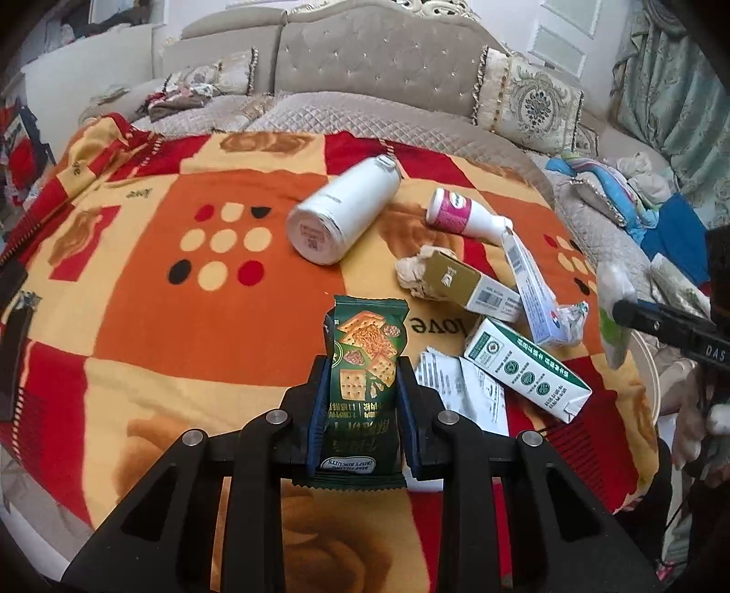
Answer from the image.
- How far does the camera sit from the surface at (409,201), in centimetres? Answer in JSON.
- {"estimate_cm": 37.3}
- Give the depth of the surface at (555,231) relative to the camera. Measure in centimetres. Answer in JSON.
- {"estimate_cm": 41.2}
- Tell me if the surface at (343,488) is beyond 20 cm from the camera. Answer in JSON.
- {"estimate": false}
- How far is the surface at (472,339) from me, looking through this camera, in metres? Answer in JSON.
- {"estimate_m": 0.201}
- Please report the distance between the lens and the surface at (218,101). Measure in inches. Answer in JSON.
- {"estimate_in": 38.7}
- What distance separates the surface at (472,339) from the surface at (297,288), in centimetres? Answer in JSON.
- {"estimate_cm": 15.9}
